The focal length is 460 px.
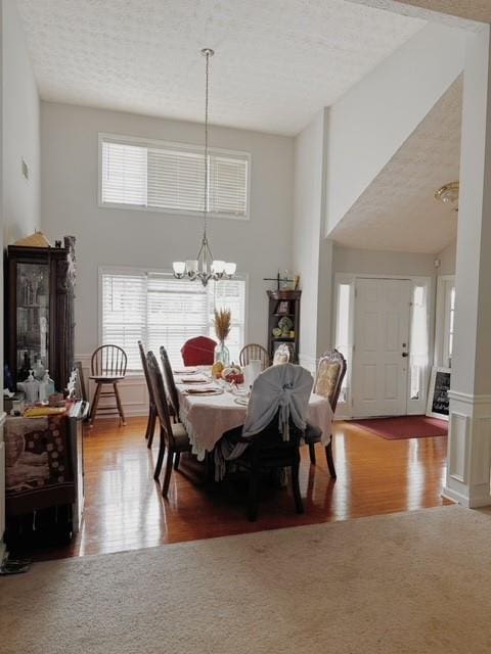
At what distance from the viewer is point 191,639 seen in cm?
206

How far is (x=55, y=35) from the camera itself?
435cm

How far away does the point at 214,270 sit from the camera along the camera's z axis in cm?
470

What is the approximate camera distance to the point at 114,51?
4574 millimetres

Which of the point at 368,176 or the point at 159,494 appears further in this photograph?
the point at 368,176

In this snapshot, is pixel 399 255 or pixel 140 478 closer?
pixel 140 478

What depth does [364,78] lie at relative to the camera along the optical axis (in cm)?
506

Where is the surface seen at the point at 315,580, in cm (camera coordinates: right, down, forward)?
(38, 138, 251)

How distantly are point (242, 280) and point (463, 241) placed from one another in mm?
3524

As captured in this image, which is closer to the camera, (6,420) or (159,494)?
(6,420)

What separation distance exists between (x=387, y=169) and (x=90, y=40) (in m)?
3.17

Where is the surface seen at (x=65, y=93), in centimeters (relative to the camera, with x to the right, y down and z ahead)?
(-214, -279, 552)

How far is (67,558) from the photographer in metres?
2.70

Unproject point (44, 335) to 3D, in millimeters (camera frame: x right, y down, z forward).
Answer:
(-1576, 68, 3627)

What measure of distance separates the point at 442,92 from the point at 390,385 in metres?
3.91

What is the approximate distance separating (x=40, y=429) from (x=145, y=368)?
1.85 meters

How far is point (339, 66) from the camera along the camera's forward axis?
4.85 m

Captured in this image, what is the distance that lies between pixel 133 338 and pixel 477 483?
14.4 feet

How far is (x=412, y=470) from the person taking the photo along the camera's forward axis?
4.33 m

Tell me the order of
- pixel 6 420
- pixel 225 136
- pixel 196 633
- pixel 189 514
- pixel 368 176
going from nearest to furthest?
pixel 196 633
pixel 6 420
pixel 189 514
pixel 368 176
pixel 225 136

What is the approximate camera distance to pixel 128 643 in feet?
6.66

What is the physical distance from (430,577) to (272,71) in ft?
15.7

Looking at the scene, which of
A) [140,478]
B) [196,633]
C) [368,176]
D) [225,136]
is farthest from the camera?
[225,136]
